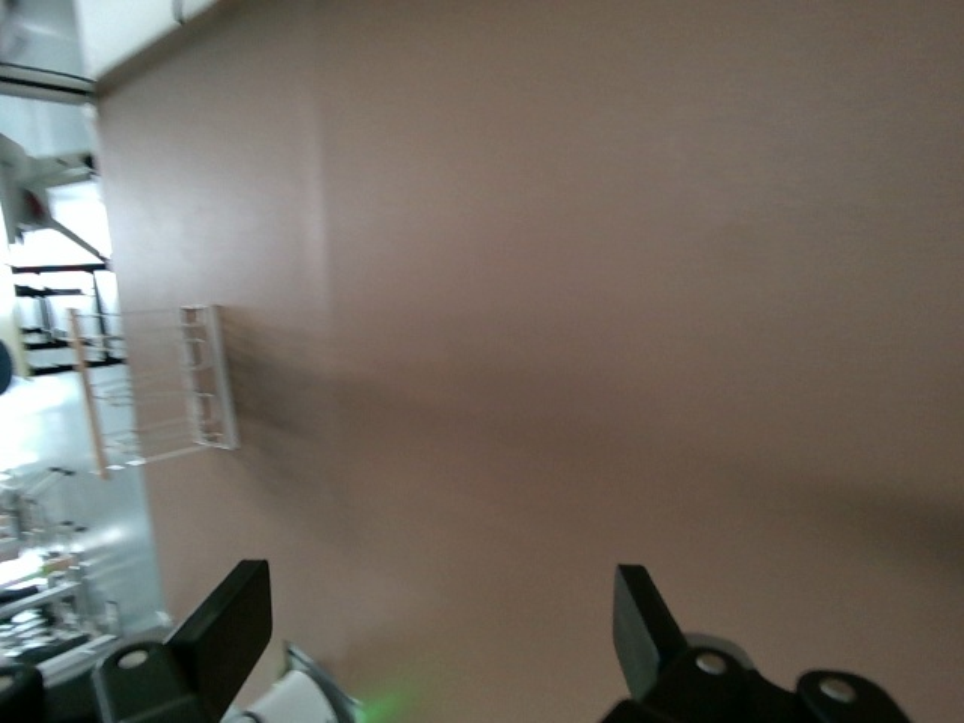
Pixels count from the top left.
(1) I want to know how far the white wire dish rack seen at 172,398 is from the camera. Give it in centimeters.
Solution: 106.2 cm
